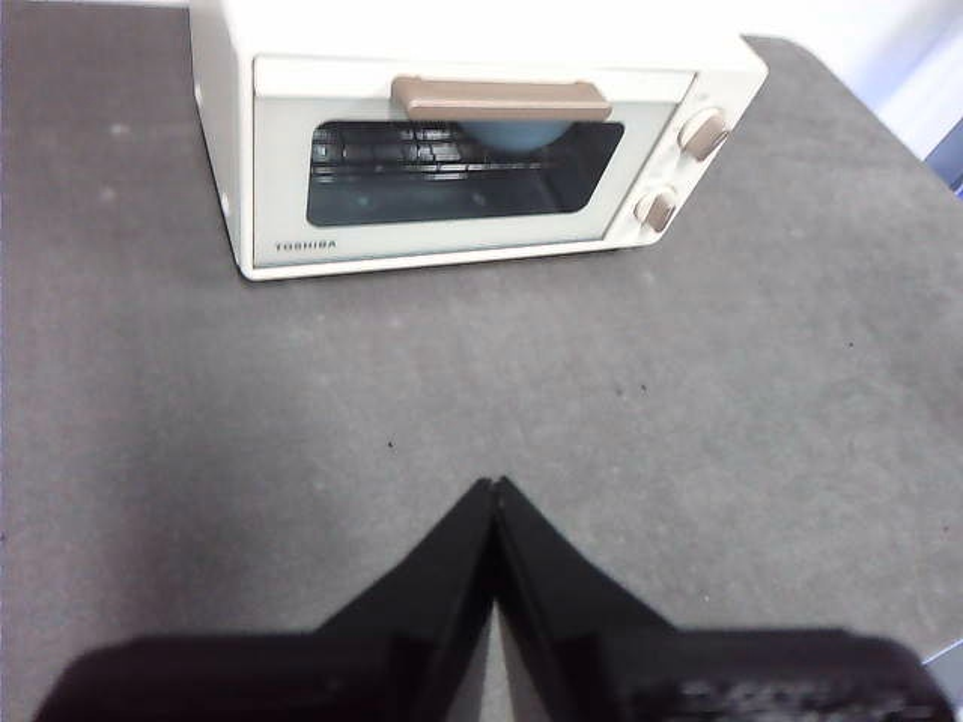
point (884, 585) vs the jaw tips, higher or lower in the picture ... lower
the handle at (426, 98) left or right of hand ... left
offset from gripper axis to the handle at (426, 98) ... left: 36 mm / up: 76 mm
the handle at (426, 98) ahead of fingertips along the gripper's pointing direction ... 282 mm
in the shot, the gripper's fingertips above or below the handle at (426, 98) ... below
